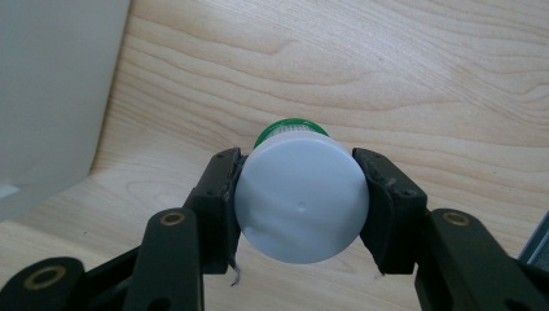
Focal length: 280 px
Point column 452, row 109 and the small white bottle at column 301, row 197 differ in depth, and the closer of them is the small white bottle at column 301, row 197.
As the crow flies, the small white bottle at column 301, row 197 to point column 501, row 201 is 0.181 m.
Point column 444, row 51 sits 0.169 m from the camera.
